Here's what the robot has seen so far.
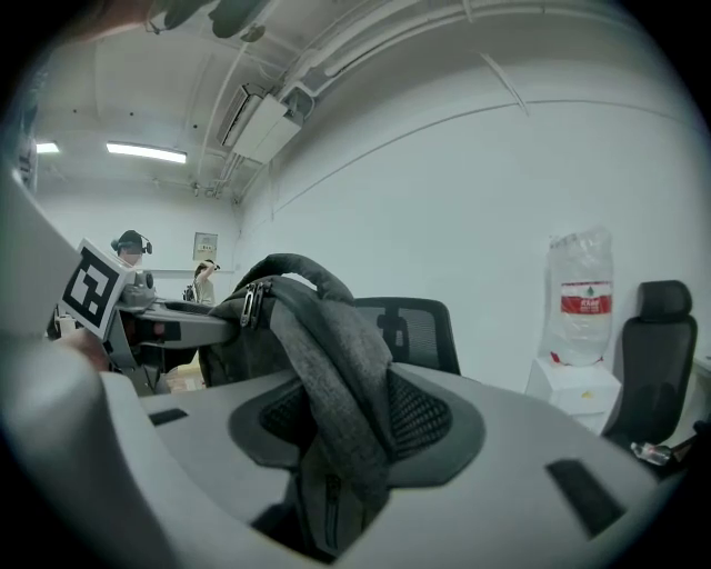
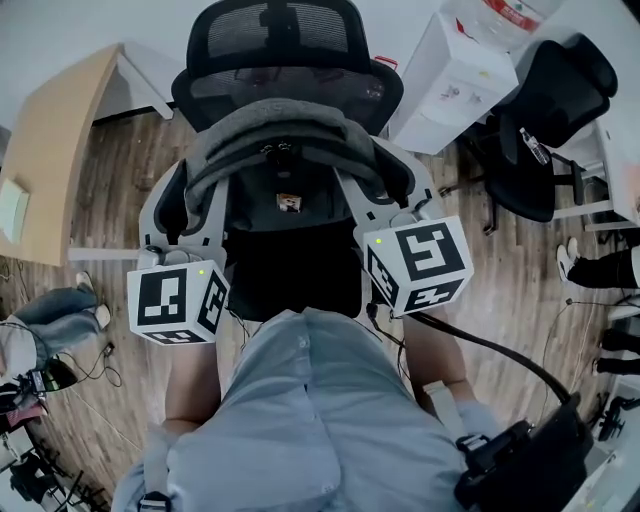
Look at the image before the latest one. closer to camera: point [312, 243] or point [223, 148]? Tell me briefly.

Point [312, 243], I think.

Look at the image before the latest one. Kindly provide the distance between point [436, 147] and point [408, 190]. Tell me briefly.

Around 0.277 m.

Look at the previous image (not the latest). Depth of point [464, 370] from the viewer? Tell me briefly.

Somewhere near 0.622 m.

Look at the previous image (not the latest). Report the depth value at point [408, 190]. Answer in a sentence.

I'd say 0.781 m.

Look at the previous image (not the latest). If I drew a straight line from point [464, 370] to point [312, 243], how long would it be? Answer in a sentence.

My estimate is 1.260 m.

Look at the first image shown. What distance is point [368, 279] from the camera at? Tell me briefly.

Close to 0.950 m.

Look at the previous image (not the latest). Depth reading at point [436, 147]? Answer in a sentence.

It's about 0.664 m away.

